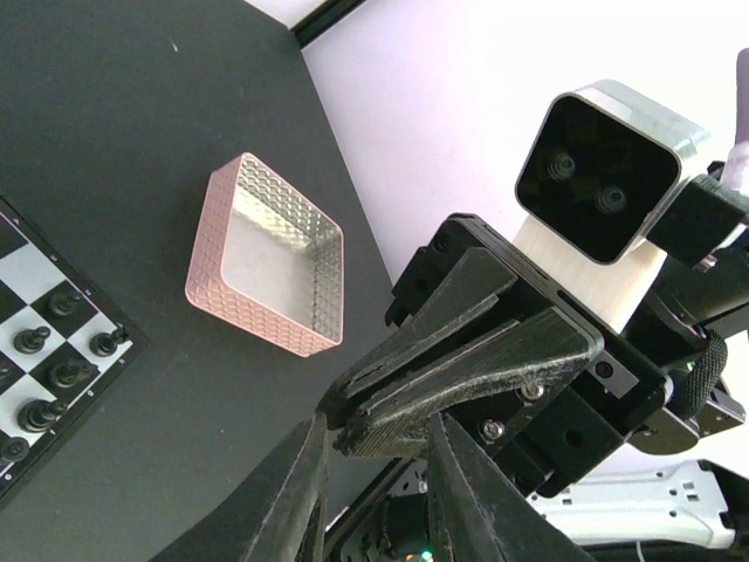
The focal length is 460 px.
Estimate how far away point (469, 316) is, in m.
0.143
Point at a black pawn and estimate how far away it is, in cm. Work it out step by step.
Position in the image: (29, 340)
Edge pixels: (14, 345), (49, 336)
Size in the image = √((49 - 14)² + (345 - 336)²) = 36 px
Physical size ≈ 2.3 cm
Distance = focal length × physical size / size in the image = 460 × 2.3 / 36 = 29.4 cm
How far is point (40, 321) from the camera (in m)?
0.293
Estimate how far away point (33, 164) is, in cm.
34.0
